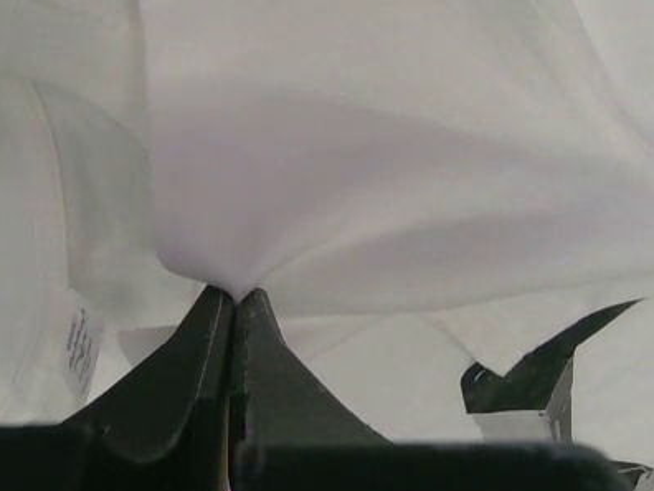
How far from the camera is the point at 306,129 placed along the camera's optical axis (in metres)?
0.181

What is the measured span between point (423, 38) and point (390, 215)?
0.170ft

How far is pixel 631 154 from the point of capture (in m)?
0.207

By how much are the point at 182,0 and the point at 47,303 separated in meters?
0.099

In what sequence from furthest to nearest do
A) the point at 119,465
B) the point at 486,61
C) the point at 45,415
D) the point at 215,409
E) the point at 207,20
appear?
the point at 45,415 → the point at 486,61 → the point at 207,20 → the point at 215,409 → the point at 119,465

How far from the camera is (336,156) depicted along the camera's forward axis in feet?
0.608

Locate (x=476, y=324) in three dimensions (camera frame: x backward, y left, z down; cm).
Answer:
(-23.6, -5.2, 2.8)

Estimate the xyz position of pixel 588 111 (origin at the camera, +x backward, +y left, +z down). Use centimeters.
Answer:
(-19.9, -7.9, -4.1)

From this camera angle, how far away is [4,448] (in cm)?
3.2

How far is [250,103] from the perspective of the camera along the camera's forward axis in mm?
174

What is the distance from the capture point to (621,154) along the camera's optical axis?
206 mm

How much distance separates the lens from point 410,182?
192mm

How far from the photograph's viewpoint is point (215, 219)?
17.7 centimetres

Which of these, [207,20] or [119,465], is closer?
[119,465]

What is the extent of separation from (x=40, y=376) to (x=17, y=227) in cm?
4.9

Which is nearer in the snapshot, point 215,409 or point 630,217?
point 215,409

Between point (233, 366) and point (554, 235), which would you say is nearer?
point (233, 366)

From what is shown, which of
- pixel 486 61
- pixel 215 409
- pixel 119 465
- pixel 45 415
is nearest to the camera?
pixel 119 465

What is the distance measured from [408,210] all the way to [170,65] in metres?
0.081

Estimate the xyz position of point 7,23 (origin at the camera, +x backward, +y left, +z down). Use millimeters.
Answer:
(-156, 83, -57)

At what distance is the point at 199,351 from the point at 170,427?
0.028 m

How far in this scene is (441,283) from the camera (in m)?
0.209

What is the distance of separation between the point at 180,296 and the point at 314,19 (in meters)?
0.097
